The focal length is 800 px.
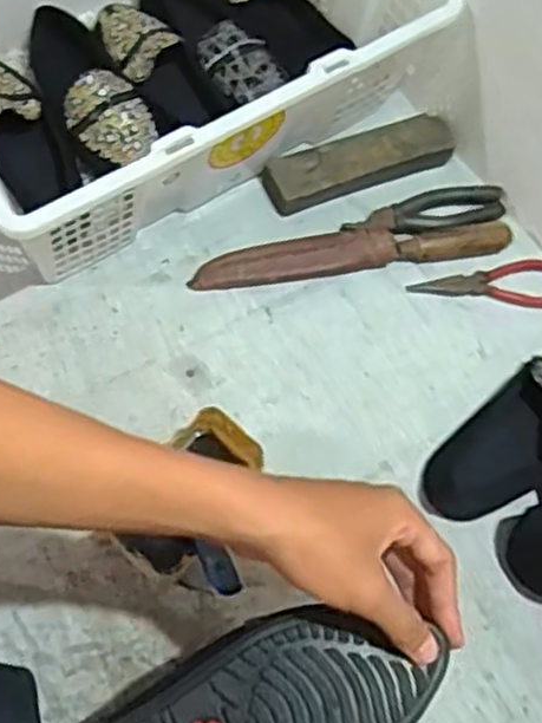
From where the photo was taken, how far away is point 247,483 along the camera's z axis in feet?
1.40

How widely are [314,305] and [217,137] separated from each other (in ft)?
0.66

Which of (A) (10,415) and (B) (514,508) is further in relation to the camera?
(B) (514,508)

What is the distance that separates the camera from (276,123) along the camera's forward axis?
2.356 feet

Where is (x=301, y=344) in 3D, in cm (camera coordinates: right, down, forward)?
(2.7, -1.9, 75.7)

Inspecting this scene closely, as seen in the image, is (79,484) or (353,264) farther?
(353,264)

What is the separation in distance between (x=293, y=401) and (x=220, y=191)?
0.22 metres

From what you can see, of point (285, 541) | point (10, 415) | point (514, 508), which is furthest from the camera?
point (514, 508)

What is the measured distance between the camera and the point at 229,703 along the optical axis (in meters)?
0.47

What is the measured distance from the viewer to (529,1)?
0.69 meters

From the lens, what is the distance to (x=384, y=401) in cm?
74.6

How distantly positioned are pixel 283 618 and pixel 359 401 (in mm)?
283

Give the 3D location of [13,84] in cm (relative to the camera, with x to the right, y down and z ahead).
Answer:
(-26.0, -28.0, 75.6)

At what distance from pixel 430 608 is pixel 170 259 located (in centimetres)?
40.6

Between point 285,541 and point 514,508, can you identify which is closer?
point 285,541

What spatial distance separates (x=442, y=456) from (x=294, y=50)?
45.7 cm

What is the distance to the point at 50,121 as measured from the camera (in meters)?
0.76

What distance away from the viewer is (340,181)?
793mm

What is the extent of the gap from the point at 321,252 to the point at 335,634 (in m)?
0.38

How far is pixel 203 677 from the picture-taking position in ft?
1.57

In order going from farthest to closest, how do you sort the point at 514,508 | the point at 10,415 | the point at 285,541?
the point at 514,508 > the point at 285,541 > the point at 10,415

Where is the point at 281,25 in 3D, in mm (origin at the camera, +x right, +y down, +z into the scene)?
(14, -378, 862)

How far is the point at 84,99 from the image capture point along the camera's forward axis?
2.395ft
